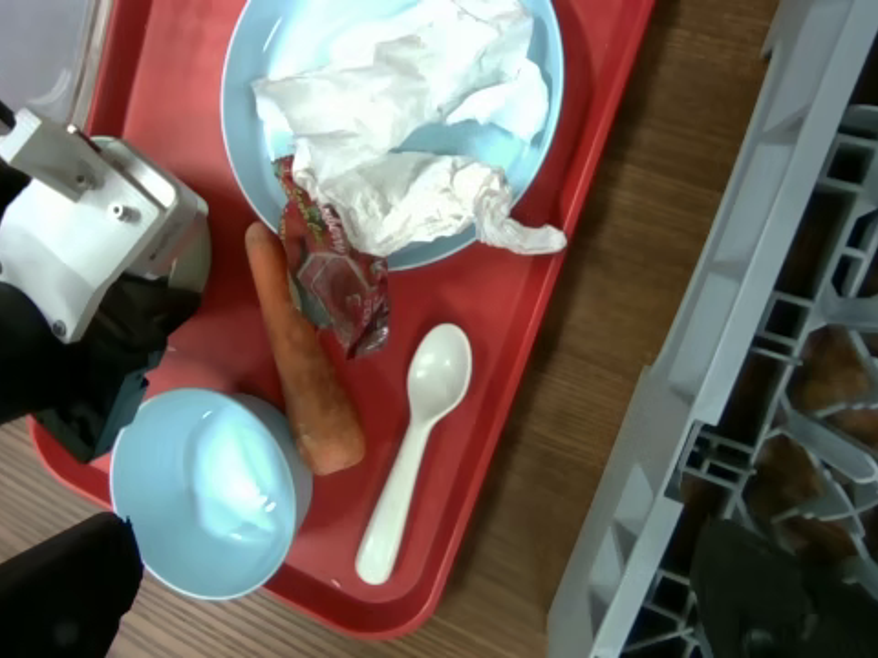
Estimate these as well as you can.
If the gripper were to line up with the carrot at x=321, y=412, would it shift left or right?
a: left
b: right
a

which way in the cam pic up or down so the jaws face the white tissue at x=427, y=66
a: down
b: up
b

Are my fingertips within 90 millimeters of the red wrapper?
a: Yes
b: No
b

Operator question: is the red tray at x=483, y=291 to the gripper's left in this view?
a: No
b: Yes
a

Estimate how far from the lens the red tray is.
a: 159 millimeters
b: 314 millimeters
b

